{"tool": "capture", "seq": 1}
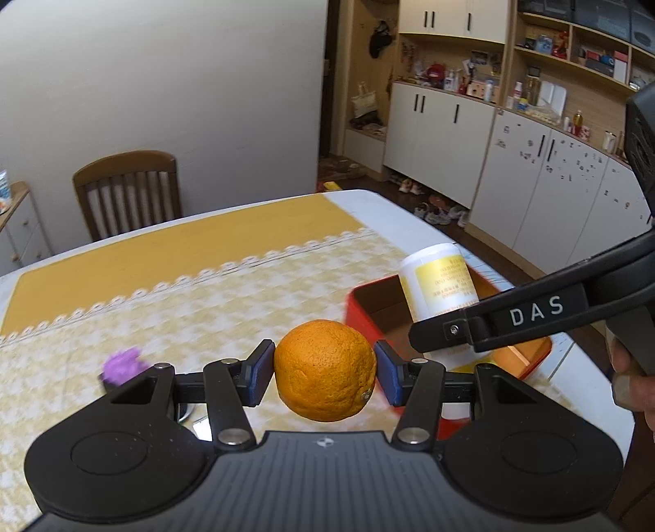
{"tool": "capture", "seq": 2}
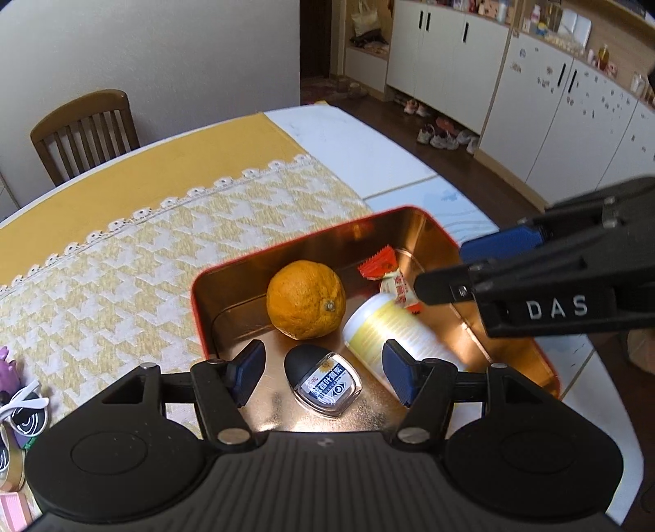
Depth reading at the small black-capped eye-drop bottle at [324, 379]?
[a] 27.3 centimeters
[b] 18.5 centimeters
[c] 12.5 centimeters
[b] 18.5 centimeters
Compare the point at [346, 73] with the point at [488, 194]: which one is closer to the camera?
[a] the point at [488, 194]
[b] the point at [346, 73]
[a] the point at [488, 194]
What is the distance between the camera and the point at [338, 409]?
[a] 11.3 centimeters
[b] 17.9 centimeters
[b] 17.9 centimeters
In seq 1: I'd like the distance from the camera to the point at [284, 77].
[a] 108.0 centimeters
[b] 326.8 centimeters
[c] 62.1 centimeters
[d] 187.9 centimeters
[a] 108.0 centimeters
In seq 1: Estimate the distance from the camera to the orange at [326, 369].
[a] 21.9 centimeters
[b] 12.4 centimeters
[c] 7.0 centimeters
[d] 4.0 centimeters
[b] 12.4 centimeters
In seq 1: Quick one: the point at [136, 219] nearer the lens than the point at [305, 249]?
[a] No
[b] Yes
[a] No
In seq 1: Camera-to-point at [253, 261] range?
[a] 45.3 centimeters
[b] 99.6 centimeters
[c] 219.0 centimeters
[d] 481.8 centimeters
[a] 45.3 centimeters
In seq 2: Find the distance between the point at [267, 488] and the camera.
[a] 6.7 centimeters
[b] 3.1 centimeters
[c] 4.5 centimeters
[c] 4.5 centimeters
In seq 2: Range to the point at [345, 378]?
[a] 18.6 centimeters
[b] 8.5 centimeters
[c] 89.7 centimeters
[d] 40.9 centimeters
[a] 18.6 centimeters
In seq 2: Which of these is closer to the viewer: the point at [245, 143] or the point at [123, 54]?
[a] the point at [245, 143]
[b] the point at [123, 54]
[a] the point at [245, 143]
